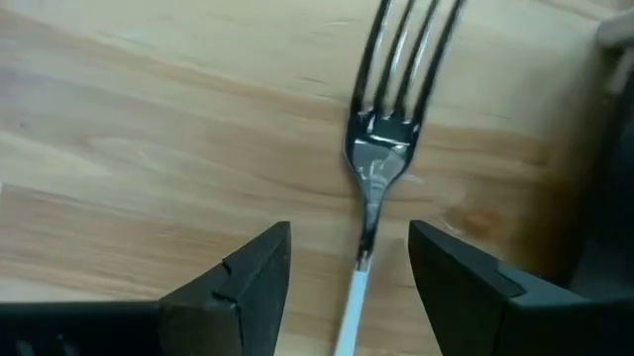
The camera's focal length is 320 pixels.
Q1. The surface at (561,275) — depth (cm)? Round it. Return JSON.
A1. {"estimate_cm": 12}

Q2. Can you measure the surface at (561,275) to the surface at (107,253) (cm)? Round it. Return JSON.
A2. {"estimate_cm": 17}

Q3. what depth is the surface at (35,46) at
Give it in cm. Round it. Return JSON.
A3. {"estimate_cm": 10}

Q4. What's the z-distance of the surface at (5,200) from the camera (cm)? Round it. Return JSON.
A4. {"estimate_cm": 11}

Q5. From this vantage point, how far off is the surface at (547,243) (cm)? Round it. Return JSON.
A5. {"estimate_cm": 12}

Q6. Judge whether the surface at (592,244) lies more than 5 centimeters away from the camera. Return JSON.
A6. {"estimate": true}

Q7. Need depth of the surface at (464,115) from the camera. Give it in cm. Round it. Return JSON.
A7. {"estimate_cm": 11}

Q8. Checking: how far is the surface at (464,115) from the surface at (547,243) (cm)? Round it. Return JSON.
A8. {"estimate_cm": 6}

